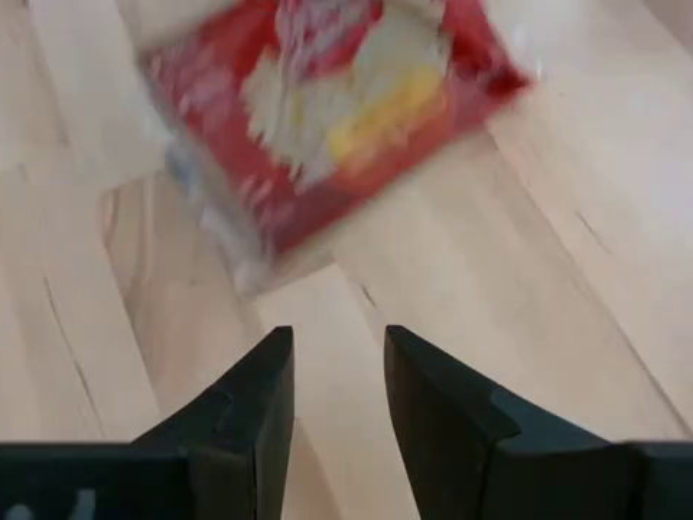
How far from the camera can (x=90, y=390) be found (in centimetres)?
18.2

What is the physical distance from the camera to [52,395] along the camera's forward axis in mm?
180

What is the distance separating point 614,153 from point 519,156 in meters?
0.04

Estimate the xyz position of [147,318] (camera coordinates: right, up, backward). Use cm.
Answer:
(-8.5, -2.5, -19.3)

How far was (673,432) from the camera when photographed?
0.19 metres

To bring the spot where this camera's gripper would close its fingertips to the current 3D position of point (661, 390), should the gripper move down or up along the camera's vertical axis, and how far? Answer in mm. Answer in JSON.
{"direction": "down", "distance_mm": 32}

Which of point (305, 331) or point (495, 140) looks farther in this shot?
point (495, 140)

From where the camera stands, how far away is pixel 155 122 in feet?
0.74

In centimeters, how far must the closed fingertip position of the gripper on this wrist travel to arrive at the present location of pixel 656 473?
7.5

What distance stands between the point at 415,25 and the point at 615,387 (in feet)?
0.60

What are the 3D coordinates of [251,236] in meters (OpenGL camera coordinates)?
(-0.042, 0.011, -0.207)

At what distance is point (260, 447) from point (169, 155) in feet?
0.62

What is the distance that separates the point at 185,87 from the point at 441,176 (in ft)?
0.43

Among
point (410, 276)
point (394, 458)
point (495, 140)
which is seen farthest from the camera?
point (495, 140)

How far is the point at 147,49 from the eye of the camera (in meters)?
0.24

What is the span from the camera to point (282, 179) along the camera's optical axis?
0.684 feet

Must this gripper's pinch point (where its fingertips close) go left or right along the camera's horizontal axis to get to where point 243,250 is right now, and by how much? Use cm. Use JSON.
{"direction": "left", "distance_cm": 4.5}

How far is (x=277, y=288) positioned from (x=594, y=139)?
0.16m

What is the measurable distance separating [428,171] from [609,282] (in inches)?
3.51

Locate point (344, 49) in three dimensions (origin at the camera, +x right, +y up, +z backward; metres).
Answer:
(-0.001, 0.100, -0.224)

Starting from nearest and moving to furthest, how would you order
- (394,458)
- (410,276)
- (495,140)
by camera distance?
(394,458) < (410,276) < (495,140)

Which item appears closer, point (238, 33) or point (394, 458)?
point (394, 458)

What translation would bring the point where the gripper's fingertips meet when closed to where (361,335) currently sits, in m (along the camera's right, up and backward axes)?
(0.007, -0.012, -0.085)

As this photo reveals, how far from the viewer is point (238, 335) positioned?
0.630 feet

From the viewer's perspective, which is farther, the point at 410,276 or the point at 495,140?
the point at 495,140

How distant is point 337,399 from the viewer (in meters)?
0.19

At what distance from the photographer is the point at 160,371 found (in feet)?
0.61
